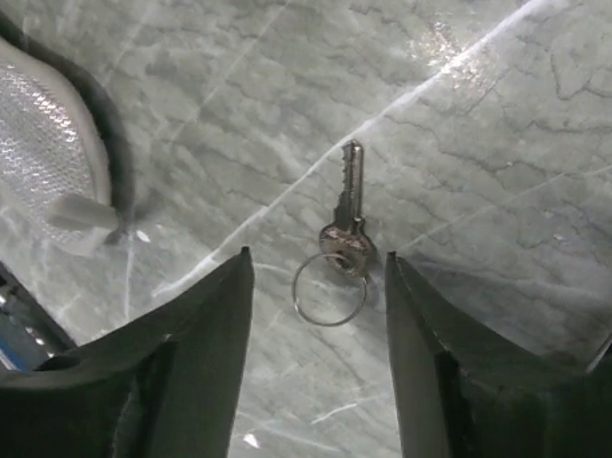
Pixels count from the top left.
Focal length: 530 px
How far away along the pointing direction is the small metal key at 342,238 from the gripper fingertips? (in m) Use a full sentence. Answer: Measured along the approach axis, the fingertips are short of the small metal key at 342,238 by 0.014 meters.
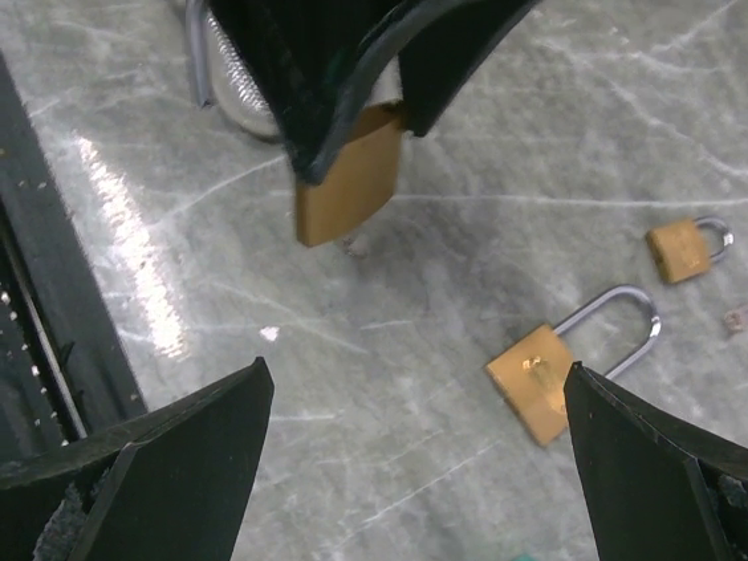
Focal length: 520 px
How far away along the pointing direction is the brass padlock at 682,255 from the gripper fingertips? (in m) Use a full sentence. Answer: Measured along the approach axis, the fingertips are short of the brass padlock at 682,255 by 0.160 meters.
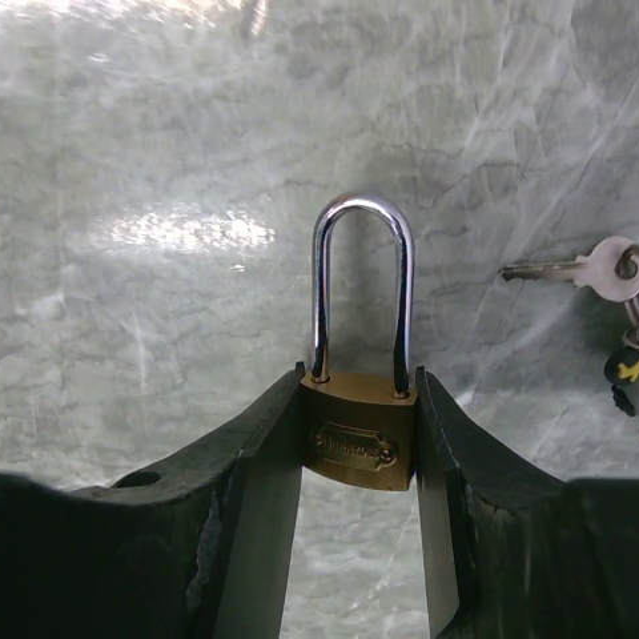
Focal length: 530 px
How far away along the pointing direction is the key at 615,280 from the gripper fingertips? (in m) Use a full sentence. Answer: Measured along the approach axis, the fingertips are short of the key at 615,280 by 0.008 meters.
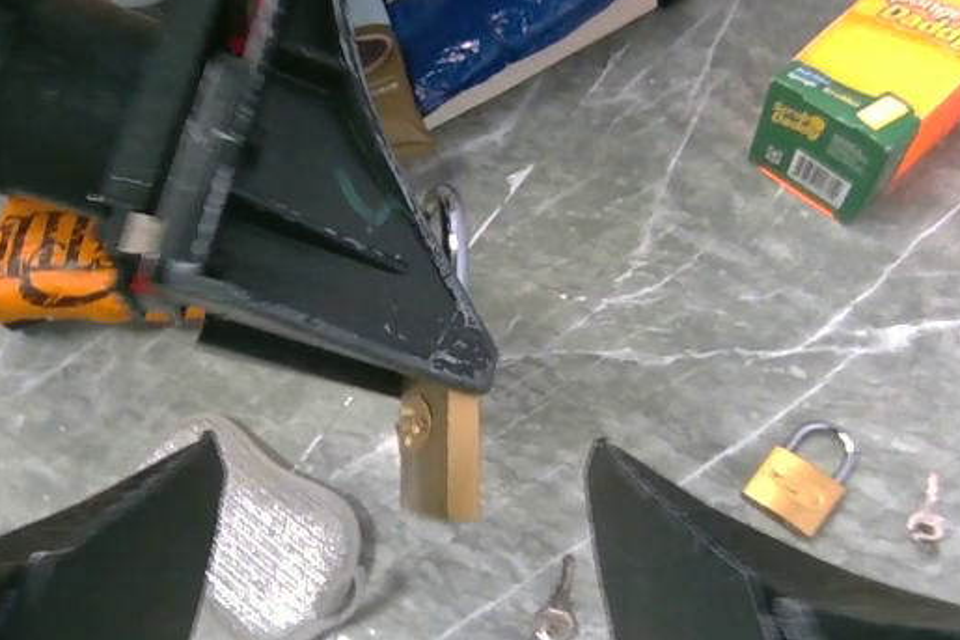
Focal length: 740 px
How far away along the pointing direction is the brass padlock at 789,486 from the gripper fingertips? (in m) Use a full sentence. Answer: Measured along the approach axis, the fingertips are short of the brass padlock at 789,486 by 0.103 meters.
